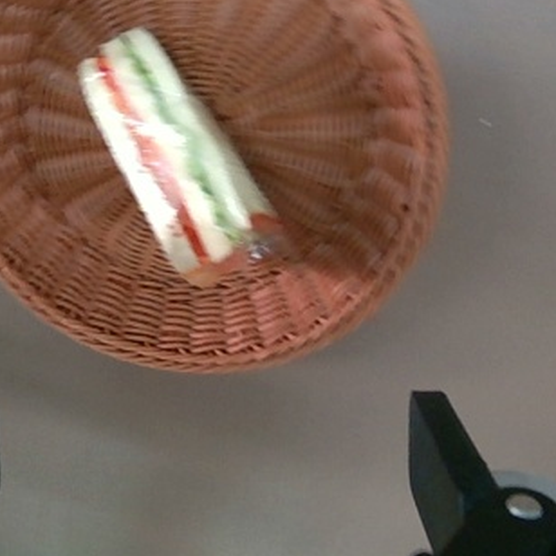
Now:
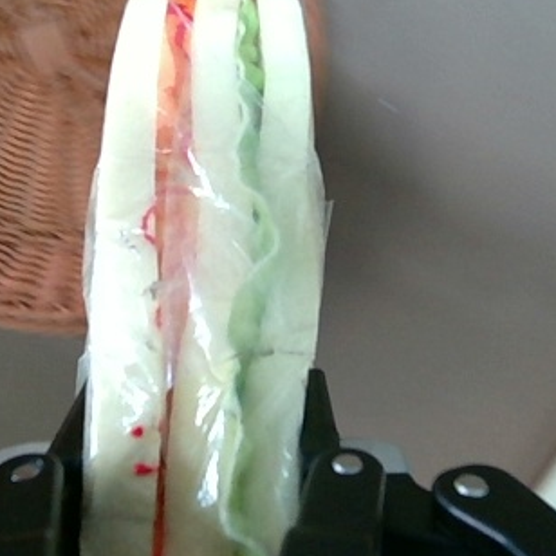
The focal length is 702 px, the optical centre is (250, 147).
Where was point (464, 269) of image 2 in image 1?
out of view
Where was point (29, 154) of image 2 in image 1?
hidden
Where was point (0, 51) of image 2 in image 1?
hidden
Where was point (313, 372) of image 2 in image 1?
on the gripper
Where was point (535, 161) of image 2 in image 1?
out of view
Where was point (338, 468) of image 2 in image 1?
on the gripper
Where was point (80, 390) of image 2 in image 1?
on the gripper
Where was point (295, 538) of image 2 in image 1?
on the gripper
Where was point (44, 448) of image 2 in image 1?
on the gripper
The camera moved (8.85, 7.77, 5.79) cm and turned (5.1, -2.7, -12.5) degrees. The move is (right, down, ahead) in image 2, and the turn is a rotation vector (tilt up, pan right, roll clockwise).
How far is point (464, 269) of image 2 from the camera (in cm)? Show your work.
Match in image 1: out of view, so can't triangulate
Depth by eye: about 37.4 cm
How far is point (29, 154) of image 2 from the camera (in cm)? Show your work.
Match in image 1: hidden, so can't triangulate
Depth by eye: about 39.5 cm
